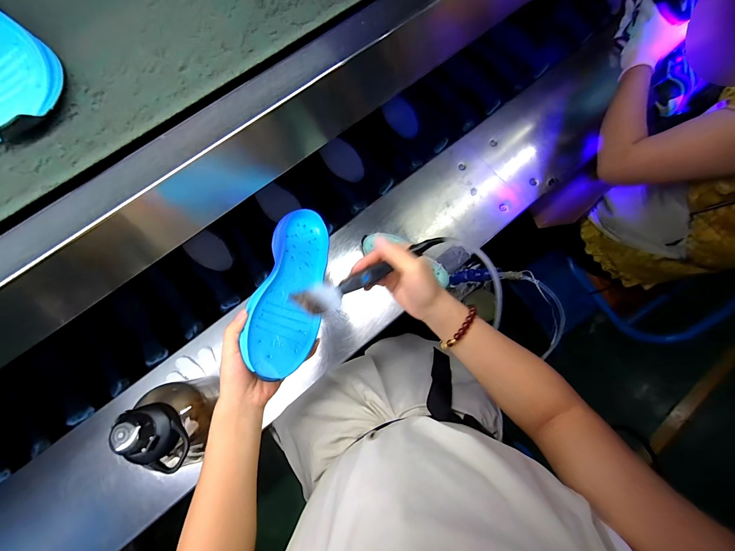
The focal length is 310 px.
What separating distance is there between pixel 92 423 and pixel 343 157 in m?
0.762

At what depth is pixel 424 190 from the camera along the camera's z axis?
736 mm

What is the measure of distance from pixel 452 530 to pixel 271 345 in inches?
10.22

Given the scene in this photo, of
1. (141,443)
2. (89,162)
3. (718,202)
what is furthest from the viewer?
(718,202)

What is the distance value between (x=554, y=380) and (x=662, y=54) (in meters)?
0.742

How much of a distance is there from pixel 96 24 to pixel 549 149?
2.970 feet

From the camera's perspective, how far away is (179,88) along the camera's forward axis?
30.5 centimetres

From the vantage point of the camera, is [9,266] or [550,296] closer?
[9,266]

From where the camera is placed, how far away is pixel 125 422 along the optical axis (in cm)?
41.1

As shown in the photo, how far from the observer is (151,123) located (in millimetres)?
297

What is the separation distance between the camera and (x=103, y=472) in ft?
1.905

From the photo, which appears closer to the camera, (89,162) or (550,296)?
(89,162)

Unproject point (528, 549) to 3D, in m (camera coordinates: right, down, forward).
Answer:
(0.090, 0.154, 0.174)

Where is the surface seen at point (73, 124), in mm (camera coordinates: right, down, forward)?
(-279, -144, 295)

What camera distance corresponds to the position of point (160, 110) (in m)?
0.300

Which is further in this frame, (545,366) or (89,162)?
(545,366)

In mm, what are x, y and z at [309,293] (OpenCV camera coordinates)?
(-62, 19, 331)

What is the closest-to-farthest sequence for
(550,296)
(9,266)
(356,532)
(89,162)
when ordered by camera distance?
(356,532) < (9,266) < (89,162) < (550,296)

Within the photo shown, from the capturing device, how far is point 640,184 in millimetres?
729

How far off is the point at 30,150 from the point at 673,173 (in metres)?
1.012

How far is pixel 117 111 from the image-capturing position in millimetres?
299

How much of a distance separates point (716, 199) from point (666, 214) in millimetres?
100

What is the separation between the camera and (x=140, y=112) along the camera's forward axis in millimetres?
298
